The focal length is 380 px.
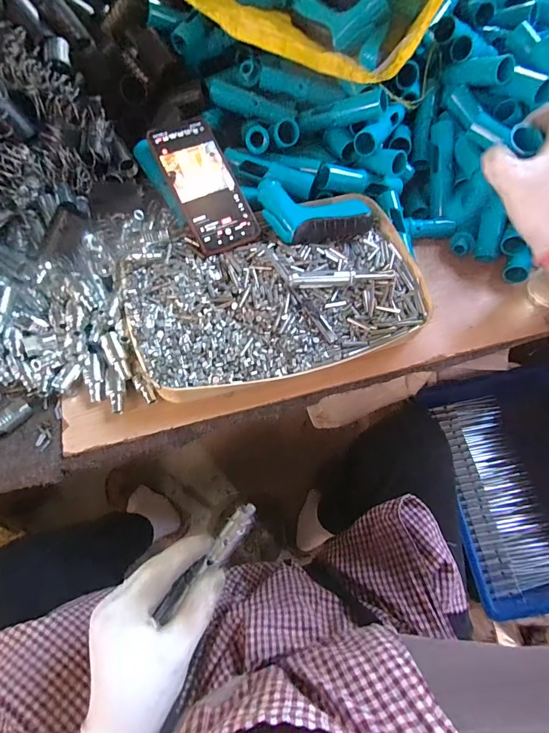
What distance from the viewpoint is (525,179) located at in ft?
1.025

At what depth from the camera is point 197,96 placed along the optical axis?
50.7cm

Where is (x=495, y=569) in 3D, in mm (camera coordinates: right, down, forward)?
(339, 312, 584)

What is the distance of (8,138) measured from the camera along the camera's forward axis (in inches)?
17.34

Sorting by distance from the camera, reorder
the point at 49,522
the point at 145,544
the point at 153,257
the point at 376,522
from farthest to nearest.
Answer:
the point at 49,522
the point at 145,544
the point at 376,522
the point at 153,257

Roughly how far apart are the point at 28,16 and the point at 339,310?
0.547m

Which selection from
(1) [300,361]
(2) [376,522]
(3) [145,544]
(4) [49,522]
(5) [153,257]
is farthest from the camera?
(4) [49,522]

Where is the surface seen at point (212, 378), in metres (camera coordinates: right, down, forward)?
(-0.063, 0.012, 0.385)

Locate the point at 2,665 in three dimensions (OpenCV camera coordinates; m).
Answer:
(-0.257, 0.282, 0.359)

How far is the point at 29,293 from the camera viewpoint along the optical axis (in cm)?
44.5

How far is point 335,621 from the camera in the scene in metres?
0.414

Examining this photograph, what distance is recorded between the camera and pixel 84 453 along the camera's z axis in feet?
1.297

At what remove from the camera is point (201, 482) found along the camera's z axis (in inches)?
37.08

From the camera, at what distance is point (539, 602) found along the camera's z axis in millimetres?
561

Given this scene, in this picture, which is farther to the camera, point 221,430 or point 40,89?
point 221,430

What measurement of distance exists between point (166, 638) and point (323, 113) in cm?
60.4

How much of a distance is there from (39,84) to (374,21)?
1.355 ft

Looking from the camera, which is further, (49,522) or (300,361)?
(49,522)

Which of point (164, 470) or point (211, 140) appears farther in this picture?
point (164, 470)

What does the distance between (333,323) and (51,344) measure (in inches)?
12.48

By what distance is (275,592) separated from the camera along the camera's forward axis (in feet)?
1.462

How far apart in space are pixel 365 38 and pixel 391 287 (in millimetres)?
324

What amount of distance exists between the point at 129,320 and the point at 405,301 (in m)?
0.316
